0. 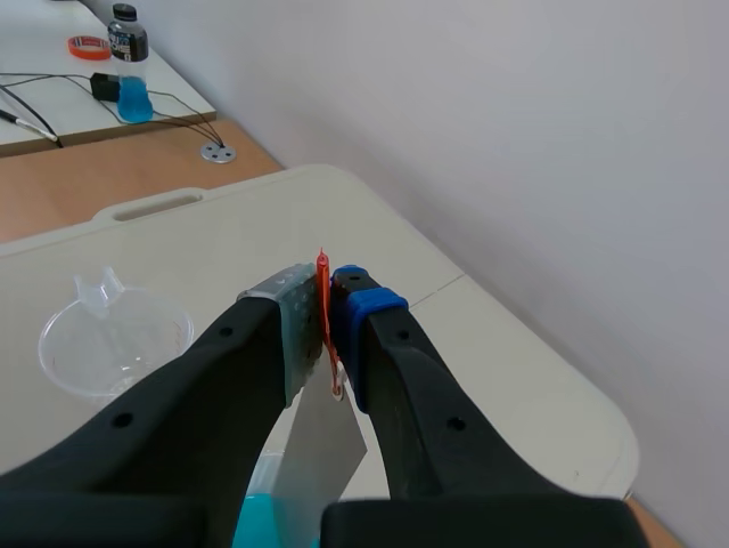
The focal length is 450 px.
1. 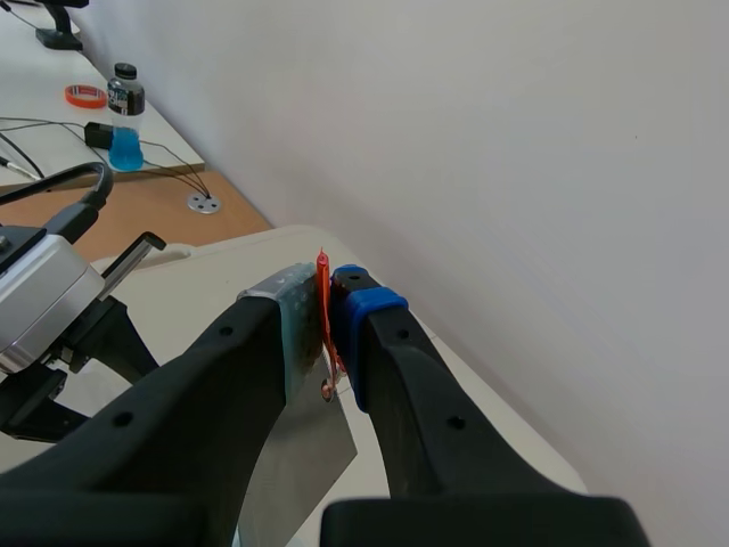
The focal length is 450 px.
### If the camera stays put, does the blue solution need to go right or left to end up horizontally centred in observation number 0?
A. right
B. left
A

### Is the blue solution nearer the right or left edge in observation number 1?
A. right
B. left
B

